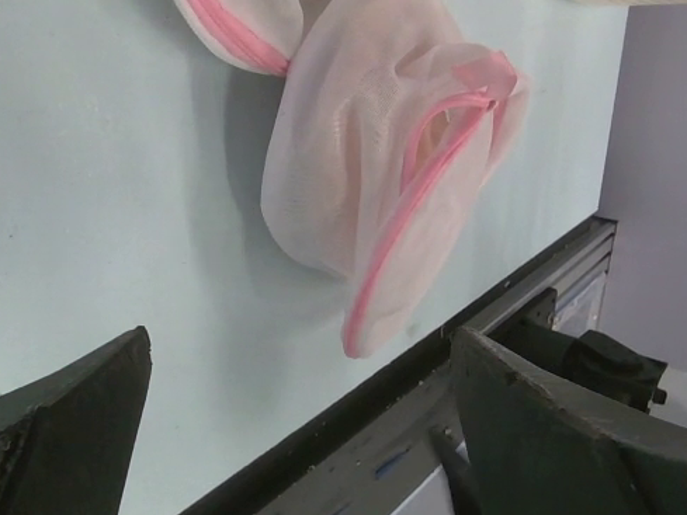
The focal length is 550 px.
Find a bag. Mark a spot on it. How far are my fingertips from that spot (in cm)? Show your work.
Where the fingertips would meet: pixel (297, 344), depth ≈ 14.9 cm
Bag: pixel (401, 114), depth ≈ 22.5 cm
Forward = object depth − fingertip depth = 22.5 − 14.9 = 7.6 cm
Right of the fingertips ≈ 4.2 cm
Down from the fingertips ≈ -8.6 cm
Distance = √(forward² + right² + down²) = √(7.6² + 4.2² + (-8.6)²) = 12.2 cm
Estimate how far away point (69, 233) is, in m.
0.228
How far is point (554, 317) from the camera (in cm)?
65.6
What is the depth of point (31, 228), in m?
0.216
